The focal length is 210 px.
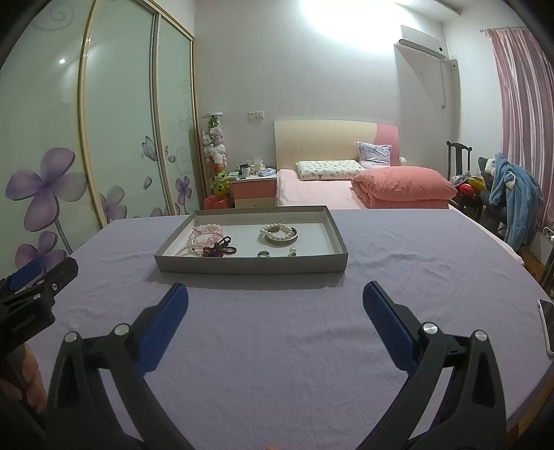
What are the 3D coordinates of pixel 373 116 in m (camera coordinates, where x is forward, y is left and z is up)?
(2.085, -1.142, 1.283)

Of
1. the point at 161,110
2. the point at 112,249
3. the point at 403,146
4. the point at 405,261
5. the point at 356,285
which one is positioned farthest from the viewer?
the point at 403,146

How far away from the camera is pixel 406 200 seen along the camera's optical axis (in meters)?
1.178

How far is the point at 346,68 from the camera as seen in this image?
1854mm

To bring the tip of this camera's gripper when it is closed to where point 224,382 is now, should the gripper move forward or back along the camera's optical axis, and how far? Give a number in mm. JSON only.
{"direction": "forward", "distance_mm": 40}

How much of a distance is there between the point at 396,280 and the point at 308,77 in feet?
7.850

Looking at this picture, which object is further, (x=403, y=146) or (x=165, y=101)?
(x=403, y=146)

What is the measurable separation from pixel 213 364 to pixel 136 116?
1.575 meters

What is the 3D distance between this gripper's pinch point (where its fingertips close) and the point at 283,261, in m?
0.186

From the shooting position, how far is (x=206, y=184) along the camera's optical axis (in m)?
2.395

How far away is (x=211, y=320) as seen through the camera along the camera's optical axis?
248mm

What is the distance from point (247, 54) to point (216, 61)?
1.183 ft

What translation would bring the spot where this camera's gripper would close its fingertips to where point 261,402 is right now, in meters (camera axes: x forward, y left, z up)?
(0.021, 0.015, -0.130)

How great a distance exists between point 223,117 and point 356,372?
2.488m

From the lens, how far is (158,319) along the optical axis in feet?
0.245

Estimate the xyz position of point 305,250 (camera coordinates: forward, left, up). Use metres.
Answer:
(0.387, -0.055, -0.045)

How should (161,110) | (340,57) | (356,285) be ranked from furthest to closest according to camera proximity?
(340,57) > (161,110) > (356,285)

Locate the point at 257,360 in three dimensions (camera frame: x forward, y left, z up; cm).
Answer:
(19.5, 2.0, -14.5)

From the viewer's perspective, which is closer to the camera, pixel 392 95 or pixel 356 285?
pixel 356 285

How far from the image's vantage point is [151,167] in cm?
136.6

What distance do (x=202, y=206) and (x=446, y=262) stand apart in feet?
7.913

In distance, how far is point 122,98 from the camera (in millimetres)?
902

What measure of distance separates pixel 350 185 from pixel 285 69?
148.1 cm

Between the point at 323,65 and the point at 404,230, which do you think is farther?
the point at 323,65

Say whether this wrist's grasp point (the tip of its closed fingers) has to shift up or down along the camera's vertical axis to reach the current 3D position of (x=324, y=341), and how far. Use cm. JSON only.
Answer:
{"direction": "down", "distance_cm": 9.6}

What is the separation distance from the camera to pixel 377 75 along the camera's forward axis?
1.854 meters

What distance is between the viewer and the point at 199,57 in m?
1.787
